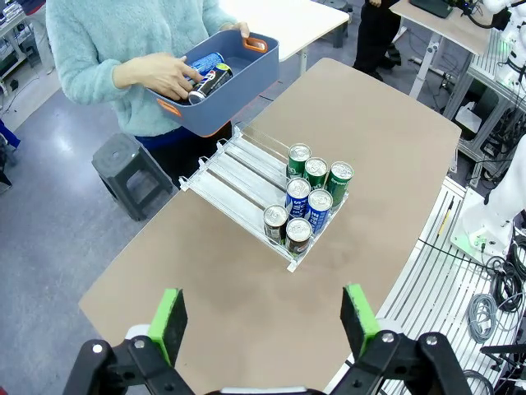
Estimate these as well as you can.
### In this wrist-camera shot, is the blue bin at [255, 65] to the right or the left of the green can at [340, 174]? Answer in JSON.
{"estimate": "left"}

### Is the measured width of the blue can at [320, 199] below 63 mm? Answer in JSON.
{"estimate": true}

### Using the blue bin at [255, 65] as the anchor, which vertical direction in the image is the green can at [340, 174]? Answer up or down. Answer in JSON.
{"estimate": "down"}

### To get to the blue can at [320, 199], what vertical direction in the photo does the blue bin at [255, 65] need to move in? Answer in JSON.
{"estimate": "down"}

